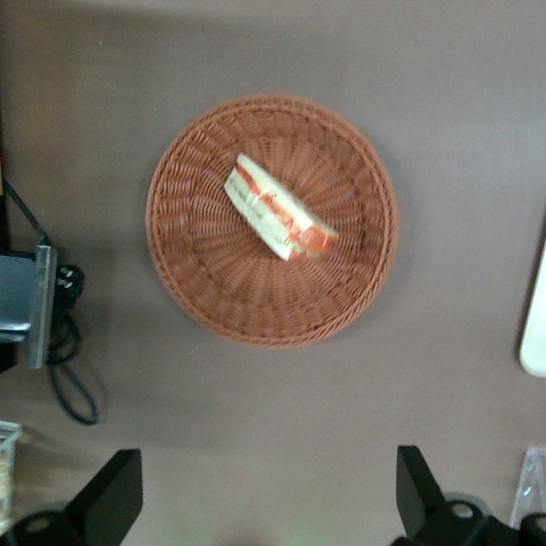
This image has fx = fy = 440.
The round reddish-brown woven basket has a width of 29.1 cm.
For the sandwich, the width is 5.5 cm.
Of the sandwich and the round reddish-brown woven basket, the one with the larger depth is the round reddish-brown woven basket.
